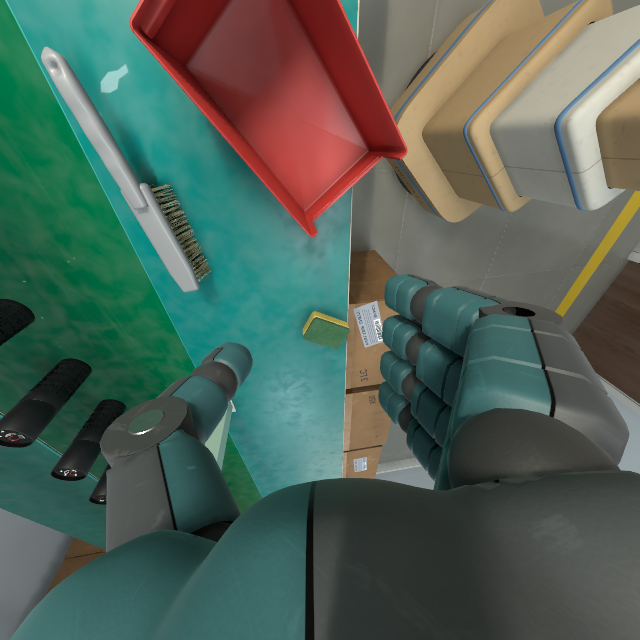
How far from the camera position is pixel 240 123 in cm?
33.0

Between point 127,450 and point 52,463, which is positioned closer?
point 127,450

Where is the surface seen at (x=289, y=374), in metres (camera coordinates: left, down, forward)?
(0.083, 0.149, 0.648)

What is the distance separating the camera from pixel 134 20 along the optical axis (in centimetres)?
19.4

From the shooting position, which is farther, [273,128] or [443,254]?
[443,254]

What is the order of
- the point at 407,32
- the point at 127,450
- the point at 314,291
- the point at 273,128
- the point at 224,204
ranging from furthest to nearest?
the point at 407,32
the point at 314,291
the point at 224,204
the point at 273,128
the point at 127,450

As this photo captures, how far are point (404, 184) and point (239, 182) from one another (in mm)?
963

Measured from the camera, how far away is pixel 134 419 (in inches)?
4.00

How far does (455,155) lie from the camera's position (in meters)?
0.751

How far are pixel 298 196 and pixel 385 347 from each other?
2.469 feet

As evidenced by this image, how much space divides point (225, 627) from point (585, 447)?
0.055 meters

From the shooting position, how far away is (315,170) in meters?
0.375

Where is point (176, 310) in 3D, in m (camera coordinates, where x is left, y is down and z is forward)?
(0.296, -0.020, 0.488)

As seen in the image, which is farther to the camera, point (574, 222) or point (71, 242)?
point (574, 222)

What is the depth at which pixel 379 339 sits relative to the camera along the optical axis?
3.165 ft

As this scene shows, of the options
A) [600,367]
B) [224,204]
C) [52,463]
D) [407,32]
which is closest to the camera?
[224,204]

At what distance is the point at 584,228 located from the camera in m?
1.369

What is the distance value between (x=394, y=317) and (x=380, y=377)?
1.017 meters

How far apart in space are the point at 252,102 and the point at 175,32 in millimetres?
97

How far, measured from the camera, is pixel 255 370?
0.621 meters

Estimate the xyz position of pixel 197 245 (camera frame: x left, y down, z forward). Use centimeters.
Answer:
(21.6, -13.1, 41.7)

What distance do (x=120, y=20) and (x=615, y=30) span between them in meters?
0.852

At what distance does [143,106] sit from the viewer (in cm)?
31.0
